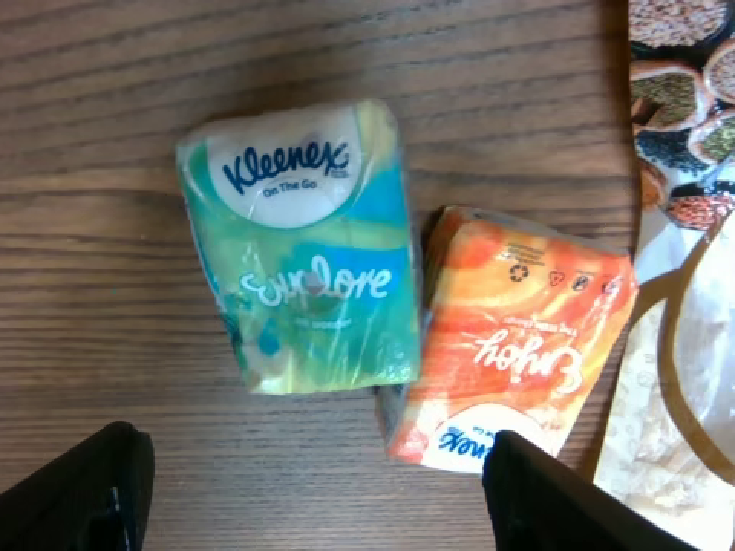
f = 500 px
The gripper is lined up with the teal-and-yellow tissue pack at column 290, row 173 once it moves 0 cm left and 4 cm up.
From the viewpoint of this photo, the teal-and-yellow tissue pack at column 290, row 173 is 12 cm away.
